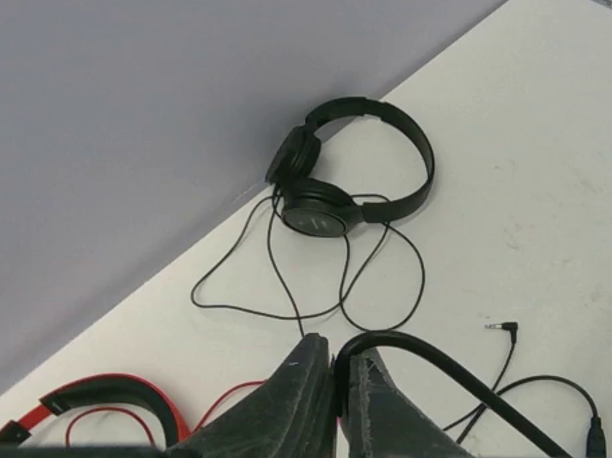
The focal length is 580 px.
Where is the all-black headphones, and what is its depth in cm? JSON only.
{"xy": [323, 214], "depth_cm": 54.8}
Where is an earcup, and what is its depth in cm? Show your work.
Location: (295, 160)
Endpoints: (282, 184), (309, 130)
Apparent size = sqrt((309 - 282)^2 + (184 - 130)^2) = 60 px
True size ≈ 6.4 cm
Distance = focal length * true size / apparent size = 580 * 6.4 / 60 = 61.9 cm
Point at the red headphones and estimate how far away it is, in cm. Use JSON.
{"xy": [105, 388], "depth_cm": 51.2}
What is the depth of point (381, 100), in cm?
67.7
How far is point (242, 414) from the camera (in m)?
0.093
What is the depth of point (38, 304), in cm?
53.6
